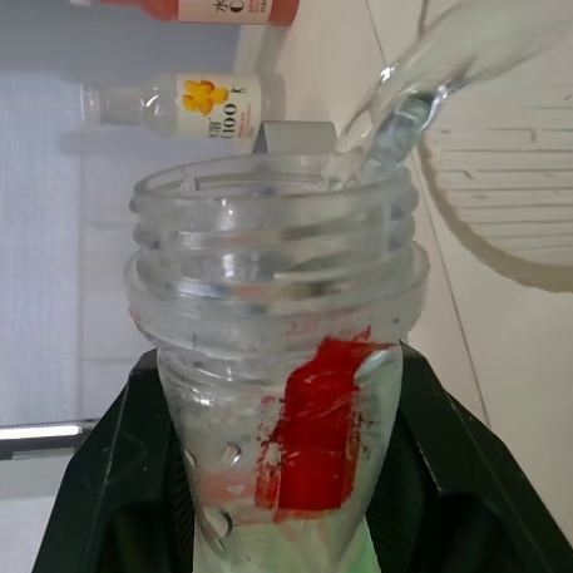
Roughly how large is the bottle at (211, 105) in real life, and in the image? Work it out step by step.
Actual span ≈ 19.0 cm
Edge pixels: (83, 102), (282, 107)
Apparent span = √((282 - 83)² + (107 - 102)²) = 199 px
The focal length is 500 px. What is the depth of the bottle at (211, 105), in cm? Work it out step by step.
Depth = focal length × actual span / apparent span = 500 × 19.0 / 199 = 47.7 cm
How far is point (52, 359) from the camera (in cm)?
68.7
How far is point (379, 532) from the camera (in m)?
0.07
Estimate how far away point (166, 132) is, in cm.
48.5
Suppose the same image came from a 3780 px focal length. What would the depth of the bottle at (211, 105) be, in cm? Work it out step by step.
Depth = focal length × actual span / apparent span = 3780 × 19.0 / 199 = 360.9 cm
